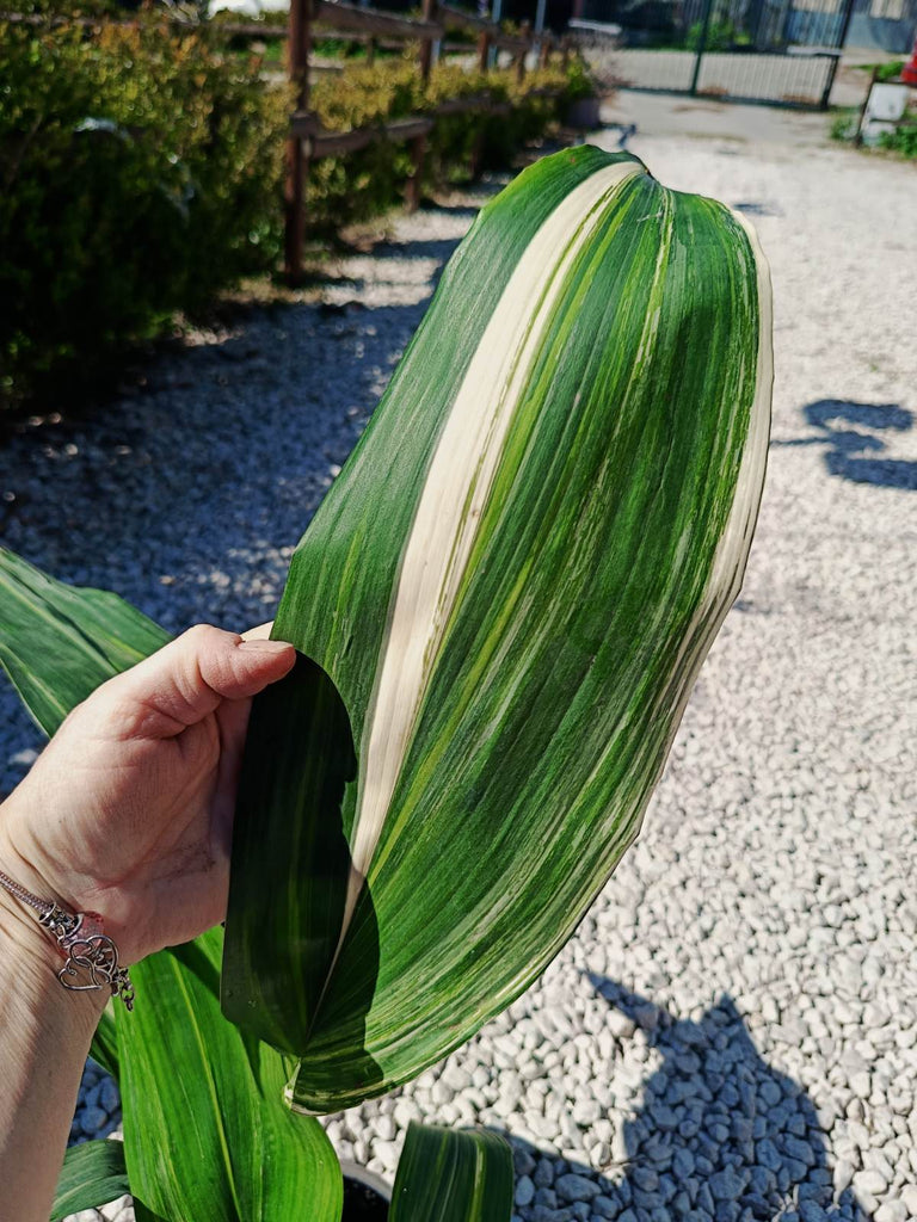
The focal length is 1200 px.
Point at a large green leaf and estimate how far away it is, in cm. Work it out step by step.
Position in the image: (503, 623)
Opposite edges: (312, 1108), (664, 191)
Size in the image = √((664 − 312)² + (1108 − 191)²) = 982 px
Actual size ≈ 34.0 cm
Distance = focal length × actual size / size in the image = 1200 × 34.0 / 982 = 41.5 cm
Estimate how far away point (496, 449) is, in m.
0.411
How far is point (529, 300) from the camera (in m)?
0.413
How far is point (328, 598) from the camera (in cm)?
44.3
